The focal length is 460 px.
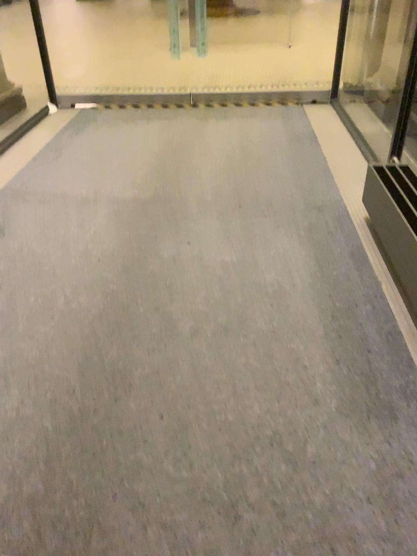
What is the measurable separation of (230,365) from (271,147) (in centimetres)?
232

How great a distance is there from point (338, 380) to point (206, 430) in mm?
488

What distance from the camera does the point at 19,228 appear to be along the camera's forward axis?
260 cm

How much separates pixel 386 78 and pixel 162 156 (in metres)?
2.22

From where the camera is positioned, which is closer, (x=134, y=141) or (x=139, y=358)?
(x=139, y=358)

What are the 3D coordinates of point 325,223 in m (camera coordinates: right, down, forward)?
(0.64, -0.26, 2.49)

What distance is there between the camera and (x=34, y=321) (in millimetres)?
1892

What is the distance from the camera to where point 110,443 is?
4.57ft

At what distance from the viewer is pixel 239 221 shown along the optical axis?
255 cm

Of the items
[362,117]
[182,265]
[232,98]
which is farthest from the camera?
[232,98]

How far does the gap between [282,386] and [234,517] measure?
0.48m

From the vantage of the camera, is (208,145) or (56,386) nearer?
(56,386)

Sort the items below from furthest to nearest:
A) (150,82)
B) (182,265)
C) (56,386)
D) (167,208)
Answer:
(150,82)
(167,208)
(182,265)
(56,386)

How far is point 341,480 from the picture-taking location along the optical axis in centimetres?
126

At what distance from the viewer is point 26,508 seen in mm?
1239

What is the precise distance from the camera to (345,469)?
1291mm

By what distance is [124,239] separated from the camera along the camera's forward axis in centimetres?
242

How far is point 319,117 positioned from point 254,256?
2412mm

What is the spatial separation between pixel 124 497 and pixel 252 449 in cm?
39

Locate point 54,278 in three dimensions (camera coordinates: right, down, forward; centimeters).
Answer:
(-72, 3, 215)

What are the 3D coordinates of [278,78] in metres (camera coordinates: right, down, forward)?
(0.76, -2.09, 4.96)

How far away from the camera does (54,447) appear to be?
1388 millimetres

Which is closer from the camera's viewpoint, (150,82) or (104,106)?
(104,106)
